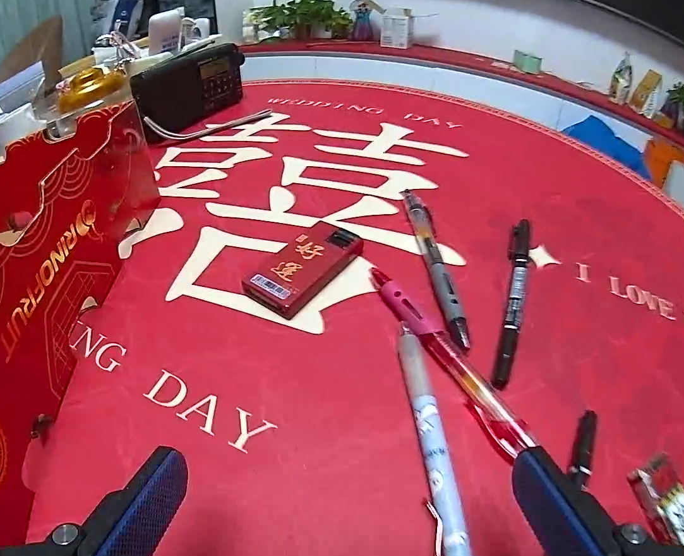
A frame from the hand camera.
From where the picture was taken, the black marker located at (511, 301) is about 0.192 meters away.
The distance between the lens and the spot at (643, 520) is 0.106 meters.
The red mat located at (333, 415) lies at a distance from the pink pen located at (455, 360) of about 0.059 meters.
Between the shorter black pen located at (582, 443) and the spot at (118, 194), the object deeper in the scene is the spot at (118, 194).
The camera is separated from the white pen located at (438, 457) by 0.130 meters.
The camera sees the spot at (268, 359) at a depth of 0.175 meters.
